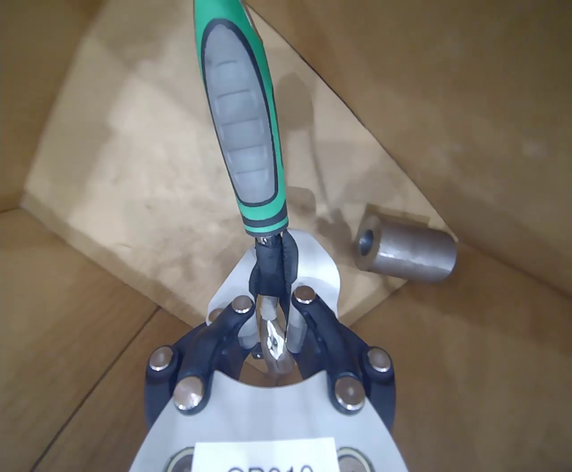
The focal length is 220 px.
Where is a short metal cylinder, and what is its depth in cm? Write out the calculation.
Position in the image: (407, 255)
Edge pixels: (399, 277), (411, 224)
Apparent span = √((411 − 399)² + (277 − 224)²) = 54 px
True span ≈ 3.5 cm
Distance from the camera = focal length × true span / apparent span = 220 × 3.5 / 54 = 14.3 cm
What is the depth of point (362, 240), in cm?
15.6
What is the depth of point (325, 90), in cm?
13.1
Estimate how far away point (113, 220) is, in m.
0.17
